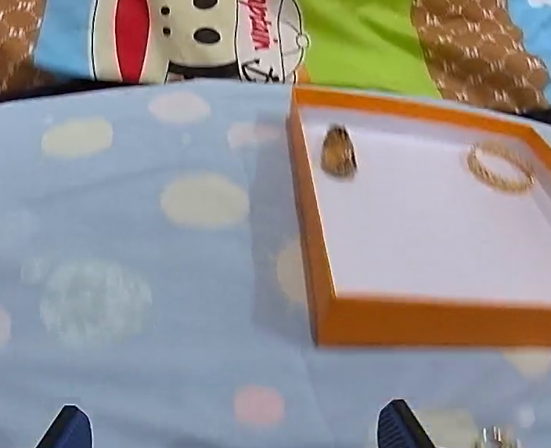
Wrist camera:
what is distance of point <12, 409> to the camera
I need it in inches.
6.2 in
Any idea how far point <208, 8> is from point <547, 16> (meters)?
0.440 m
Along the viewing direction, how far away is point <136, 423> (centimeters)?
16.3 cm
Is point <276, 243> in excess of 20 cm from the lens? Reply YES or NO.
YES
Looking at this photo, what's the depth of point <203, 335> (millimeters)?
200 mm
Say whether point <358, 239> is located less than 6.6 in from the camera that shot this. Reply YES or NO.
NO
